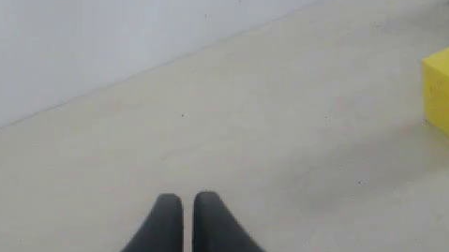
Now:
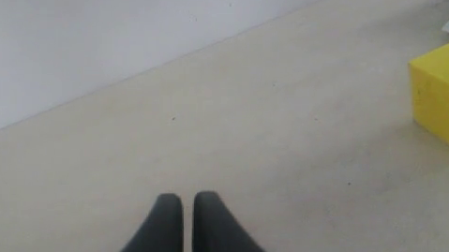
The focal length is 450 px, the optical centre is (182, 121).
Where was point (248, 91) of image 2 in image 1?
[257, 89]
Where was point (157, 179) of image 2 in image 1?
[165, 176]
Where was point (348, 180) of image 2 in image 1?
[357, 179]
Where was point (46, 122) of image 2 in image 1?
[55, 118]
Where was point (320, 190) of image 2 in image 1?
[328, 189]
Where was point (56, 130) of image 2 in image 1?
[65, 127]
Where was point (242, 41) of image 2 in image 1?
[251, 39]
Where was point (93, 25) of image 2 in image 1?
[102, 22]
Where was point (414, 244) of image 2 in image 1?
[424, 243]
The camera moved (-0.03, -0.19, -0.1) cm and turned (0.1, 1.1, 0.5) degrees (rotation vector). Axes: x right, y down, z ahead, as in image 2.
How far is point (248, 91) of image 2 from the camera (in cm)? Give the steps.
Same point in image 1: (257, 89)
Lens distortion: small
Corrected for the turn = (257, 89) rotated by (-0.1, -1.1, -0.5) degrees = (248, 89)
Parallax in y = 89 - 91 = -2 px, too small to triangulate
Depth by eye: about 52.0 cm
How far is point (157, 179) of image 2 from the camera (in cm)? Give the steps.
Same point in image 1: (165, 176)
Lens distortion: small
Corrected for the turn = (165, 176) rotated by (-0.1, -1.1, -0.5) degrees = (157, 177)
Parallax in y = 177 - 179 = -2 px, too small to triangulate
Depth by eye: about 44.1 cm
